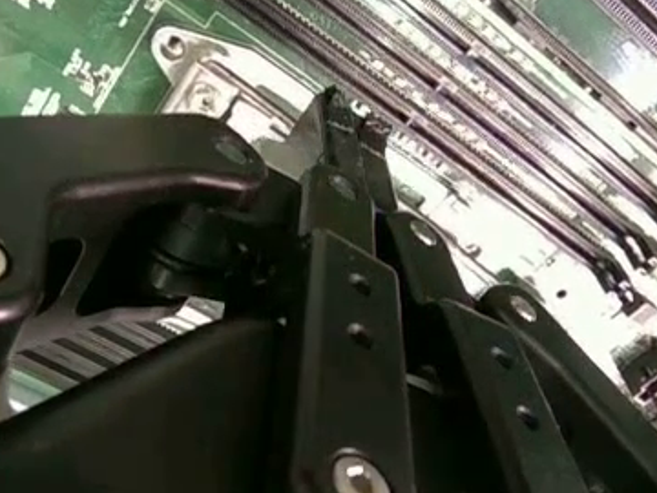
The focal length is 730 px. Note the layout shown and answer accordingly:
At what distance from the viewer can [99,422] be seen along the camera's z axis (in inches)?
2.66

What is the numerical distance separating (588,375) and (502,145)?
0.077 metres

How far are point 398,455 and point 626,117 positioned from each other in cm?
13.5

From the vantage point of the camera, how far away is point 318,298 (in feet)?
0.300

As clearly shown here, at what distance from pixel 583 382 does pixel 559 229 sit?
8.7 cm

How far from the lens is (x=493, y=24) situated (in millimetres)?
167

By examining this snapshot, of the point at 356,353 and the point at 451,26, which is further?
the point at 451,26

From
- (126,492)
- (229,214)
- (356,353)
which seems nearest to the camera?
(126,492)

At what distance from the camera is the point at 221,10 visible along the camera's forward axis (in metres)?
0.162

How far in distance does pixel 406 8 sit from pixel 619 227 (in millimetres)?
83

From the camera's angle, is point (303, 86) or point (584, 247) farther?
point (584, 247)

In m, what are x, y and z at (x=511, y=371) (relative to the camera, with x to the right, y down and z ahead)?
(0.026, 0.018, 0.102)

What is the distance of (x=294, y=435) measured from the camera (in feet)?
0.232

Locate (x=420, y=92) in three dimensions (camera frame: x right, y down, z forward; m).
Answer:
(0.021, -0.036, 0.174)

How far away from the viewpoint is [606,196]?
192mm

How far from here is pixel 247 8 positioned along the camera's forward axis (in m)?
0.160

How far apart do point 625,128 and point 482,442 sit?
0.120 meters

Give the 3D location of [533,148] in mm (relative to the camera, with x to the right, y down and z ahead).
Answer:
(50, -24, 183)

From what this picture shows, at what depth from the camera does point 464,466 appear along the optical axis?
90 mm

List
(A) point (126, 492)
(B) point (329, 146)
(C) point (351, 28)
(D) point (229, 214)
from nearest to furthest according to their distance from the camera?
(A) point (126, 492) → (D) point (229, 214) → (B) point (329, 146) → (C) point (351, 28)

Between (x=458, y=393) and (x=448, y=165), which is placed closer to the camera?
(x=458, y=393)

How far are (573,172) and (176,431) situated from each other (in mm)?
145

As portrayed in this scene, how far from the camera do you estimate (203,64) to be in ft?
0.535
